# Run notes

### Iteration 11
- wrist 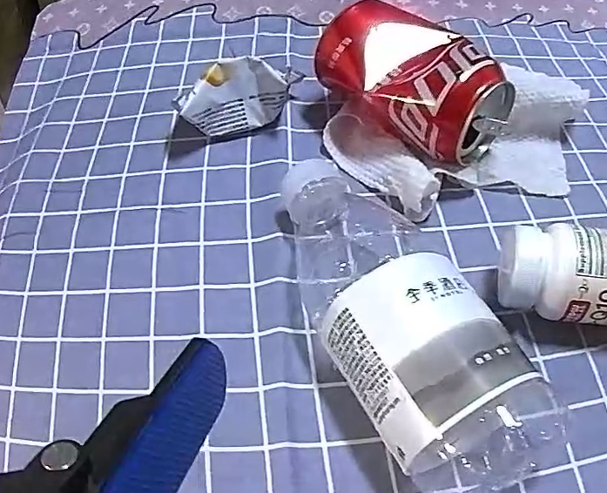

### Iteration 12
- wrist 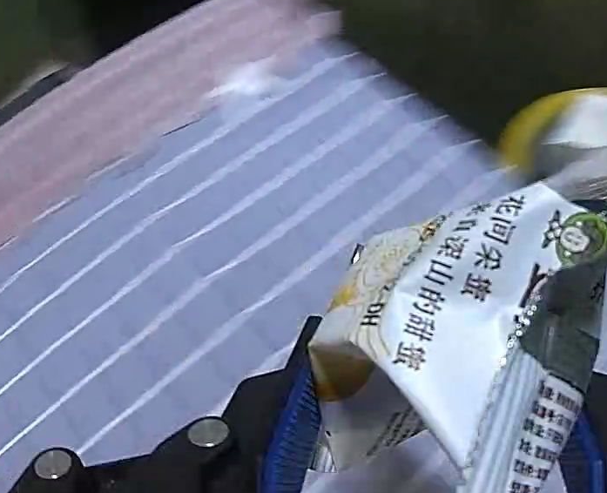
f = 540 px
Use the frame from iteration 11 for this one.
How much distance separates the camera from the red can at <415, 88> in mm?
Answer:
270mm
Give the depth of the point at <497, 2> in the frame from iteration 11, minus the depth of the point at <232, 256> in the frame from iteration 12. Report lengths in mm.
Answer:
135mm
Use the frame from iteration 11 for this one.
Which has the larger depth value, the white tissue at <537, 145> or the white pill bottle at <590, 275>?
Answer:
the white tissue
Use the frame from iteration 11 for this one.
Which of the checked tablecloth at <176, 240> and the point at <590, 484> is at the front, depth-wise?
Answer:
the point at <590, 484>
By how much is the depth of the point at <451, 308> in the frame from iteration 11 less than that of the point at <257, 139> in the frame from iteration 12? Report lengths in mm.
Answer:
135mm
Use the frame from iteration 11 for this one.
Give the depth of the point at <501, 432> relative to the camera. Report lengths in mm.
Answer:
166mm
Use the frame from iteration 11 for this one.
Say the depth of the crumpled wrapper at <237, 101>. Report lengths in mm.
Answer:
322mm
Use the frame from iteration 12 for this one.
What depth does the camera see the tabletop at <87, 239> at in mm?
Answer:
294mm
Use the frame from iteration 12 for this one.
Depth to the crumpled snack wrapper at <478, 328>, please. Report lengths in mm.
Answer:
87mm
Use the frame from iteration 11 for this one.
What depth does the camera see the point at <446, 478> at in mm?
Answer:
174mm
